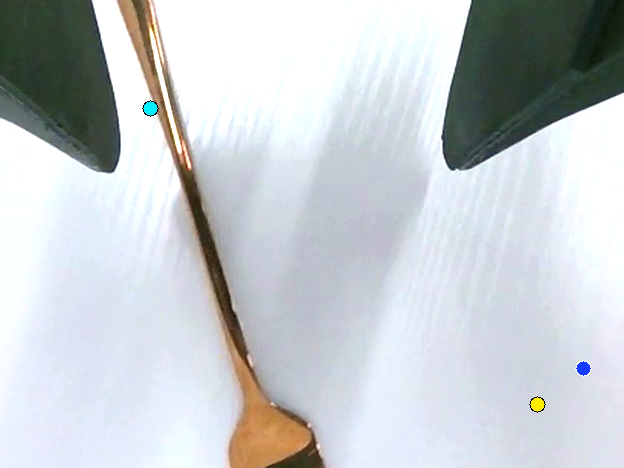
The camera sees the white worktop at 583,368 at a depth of 6in.
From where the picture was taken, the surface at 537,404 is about 6in away.
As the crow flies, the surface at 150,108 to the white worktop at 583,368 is 5in.
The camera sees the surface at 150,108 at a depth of 7in.
